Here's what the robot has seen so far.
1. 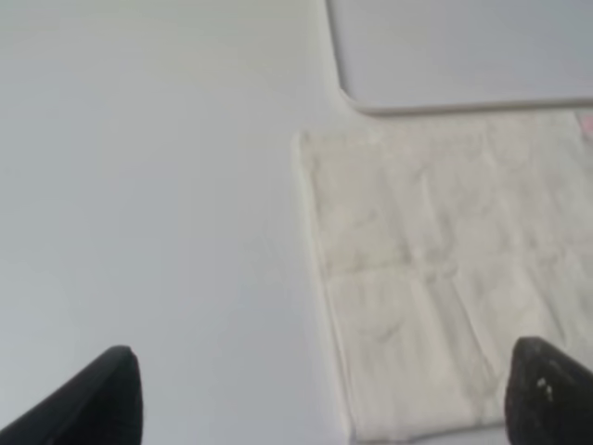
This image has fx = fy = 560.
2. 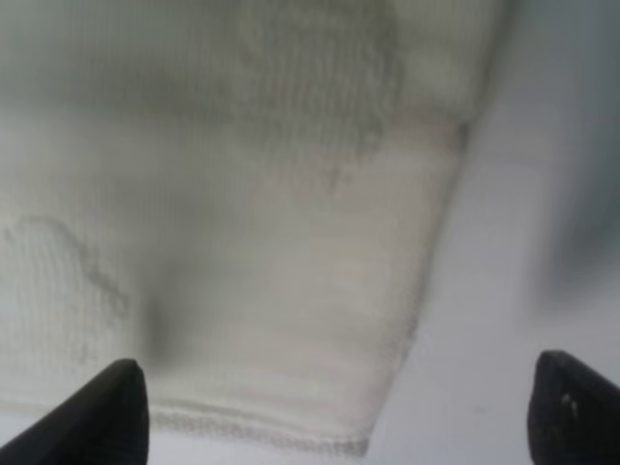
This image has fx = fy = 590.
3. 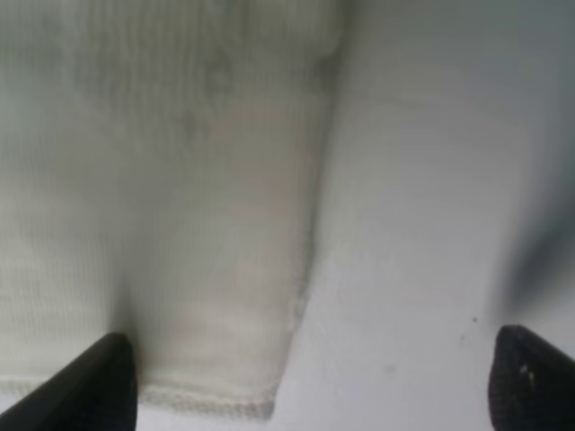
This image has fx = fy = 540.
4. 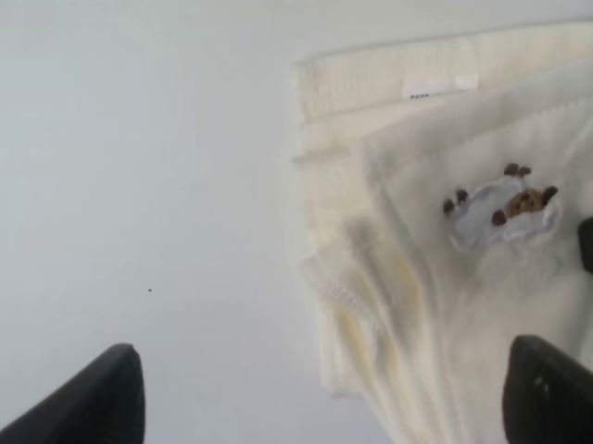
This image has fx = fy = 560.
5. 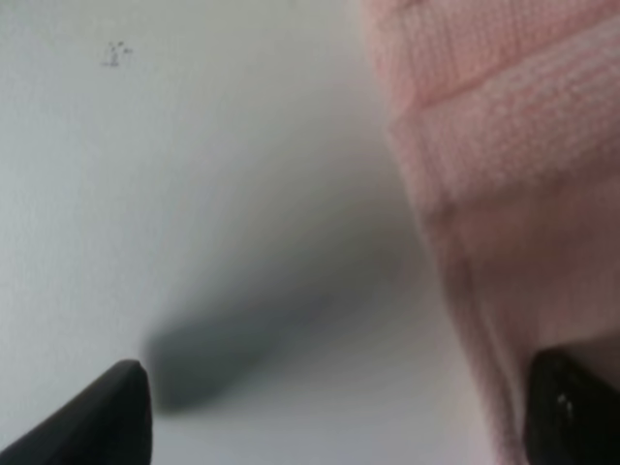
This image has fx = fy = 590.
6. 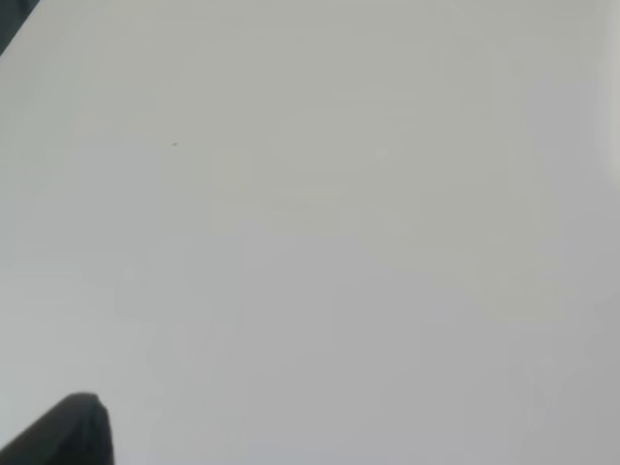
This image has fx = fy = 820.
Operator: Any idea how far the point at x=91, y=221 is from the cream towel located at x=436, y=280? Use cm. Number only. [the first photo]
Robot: 26.1
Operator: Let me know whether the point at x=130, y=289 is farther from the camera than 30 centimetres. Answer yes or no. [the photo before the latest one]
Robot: No.
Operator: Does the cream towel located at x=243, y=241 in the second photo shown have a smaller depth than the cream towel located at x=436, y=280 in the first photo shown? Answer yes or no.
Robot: Yes.
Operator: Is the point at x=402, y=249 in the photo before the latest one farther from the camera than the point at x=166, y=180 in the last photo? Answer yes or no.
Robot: No.
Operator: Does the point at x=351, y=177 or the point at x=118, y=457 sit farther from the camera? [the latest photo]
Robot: point at x=351, y=177
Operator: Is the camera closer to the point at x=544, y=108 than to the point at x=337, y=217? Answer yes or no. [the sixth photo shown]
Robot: No.
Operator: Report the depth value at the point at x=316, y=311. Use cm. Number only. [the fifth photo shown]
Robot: 12.0
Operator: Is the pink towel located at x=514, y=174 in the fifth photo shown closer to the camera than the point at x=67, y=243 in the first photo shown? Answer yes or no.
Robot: Yes.
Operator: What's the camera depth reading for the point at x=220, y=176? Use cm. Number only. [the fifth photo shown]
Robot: 11.0
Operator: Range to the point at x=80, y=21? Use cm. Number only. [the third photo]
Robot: 8.9
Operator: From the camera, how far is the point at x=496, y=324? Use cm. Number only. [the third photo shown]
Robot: 13.0
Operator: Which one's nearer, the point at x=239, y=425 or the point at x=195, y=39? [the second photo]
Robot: point at x=195, y=39
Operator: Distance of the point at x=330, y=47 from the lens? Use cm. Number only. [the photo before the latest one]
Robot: 10.2
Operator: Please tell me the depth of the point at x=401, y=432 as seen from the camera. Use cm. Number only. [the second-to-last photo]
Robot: 13.1
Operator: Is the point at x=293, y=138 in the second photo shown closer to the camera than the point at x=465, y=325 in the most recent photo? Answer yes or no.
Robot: Yes.
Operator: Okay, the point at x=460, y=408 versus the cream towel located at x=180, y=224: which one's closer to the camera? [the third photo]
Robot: cream towel located at x=180, y=224
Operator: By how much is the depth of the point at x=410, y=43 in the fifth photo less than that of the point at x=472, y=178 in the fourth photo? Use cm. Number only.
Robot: 12.1
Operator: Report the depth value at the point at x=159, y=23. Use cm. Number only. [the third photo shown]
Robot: 8.9
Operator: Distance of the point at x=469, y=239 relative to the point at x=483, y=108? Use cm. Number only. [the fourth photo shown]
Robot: 5.1
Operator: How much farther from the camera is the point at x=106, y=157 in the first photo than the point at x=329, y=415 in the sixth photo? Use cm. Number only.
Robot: 6.1
